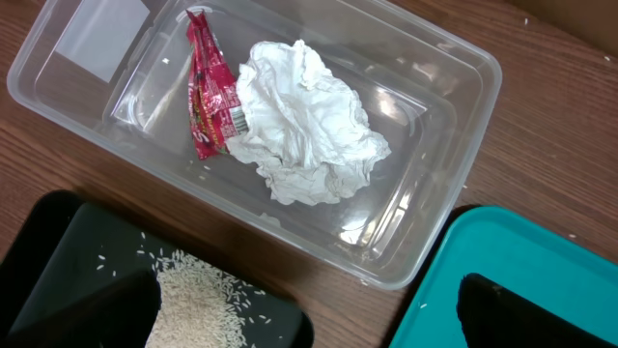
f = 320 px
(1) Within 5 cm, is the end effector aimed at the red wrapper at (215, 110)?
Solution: Nope.
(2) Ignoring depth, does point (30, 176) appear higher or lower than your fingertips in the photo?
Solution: Point (30, 176) is higher in the photo.
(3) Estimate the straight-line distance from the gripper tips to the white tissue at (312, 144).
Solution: The gap is 20.2 cm.
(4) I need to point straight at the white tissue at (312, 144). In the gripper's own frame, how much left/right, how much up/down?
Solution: It's 0.2 cm right and 2.9 cm down.
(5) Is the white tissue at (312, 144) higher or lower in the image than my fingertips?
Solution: In the image, the white tissue at (312, 144) appears higher than the fingertips.
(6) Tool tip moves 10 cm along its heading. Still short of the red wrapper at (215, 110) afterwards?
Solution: Yep.
